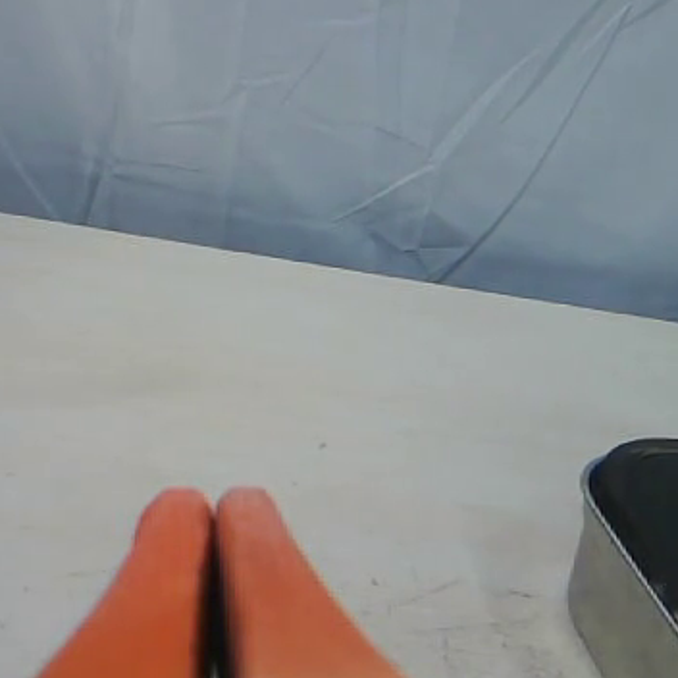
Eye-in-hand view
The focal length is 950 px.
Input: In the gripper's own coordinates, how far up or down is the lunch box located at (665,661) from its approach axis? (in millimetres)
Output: Down: 153mm
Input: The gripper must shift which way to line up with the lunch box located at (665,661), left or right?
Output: Right
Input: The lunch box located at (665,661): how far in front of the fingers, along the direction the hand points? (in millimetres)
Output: 162mm
